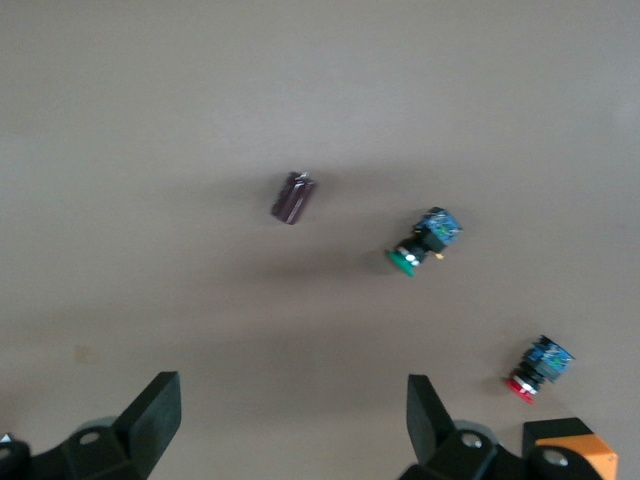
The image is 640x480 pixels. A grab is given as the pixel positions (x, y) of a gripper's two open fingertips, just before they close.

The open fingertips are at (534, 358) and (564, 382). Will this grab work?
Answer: No

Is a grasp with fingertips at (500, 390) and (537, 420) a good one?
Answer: No

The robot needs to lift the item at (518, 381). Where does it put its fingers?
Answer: [[497, 367], [538, 394]]

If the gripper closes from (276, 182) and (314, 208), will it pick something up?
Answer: Yes

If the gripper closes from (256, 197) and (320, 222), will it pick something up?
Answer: Yes

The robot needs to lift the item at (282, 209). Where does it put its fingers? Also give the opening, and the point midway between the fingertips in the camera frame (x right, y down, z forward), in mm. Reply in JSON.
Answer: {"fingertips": [[272, 186], [316, 208]], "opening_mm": 53, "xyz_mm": [-30, -48, 423]}

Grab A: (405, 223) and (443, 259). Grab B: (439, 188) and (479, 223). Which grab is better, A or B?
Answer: A

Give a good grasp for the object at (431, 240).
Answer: [[389, 262], [456, 218]]

